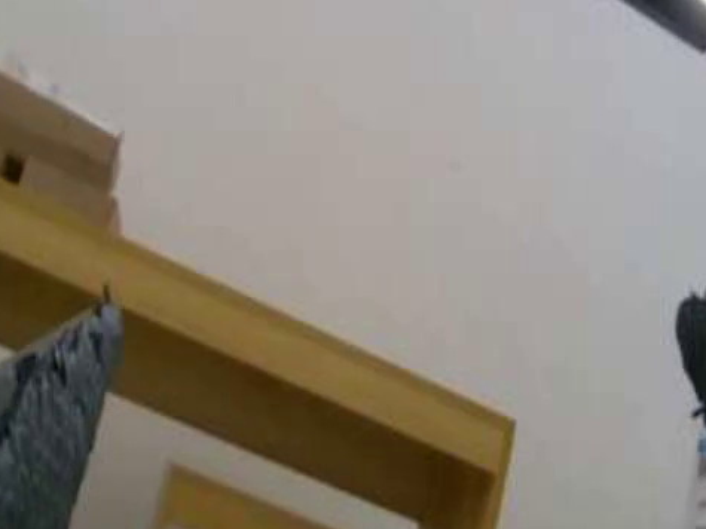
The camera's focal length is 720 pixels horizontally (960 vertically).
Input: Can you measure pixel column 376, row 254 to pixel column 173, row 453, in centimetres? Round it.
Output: ~77cm
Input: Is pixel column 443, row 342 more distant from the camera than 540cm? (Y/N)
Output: N
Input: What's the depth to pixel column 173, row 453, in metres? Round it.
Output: It's roughly 2.01m from the lens.
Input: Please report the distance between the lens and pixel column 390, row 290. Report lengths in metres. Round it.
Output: About 2.26m from the camera.
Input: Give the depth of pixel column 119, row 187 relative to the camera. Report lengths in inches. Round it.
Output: I'd estimate 81in.
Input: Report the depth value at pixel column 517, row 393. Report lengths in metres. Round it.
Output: Estimated at 2.35m.
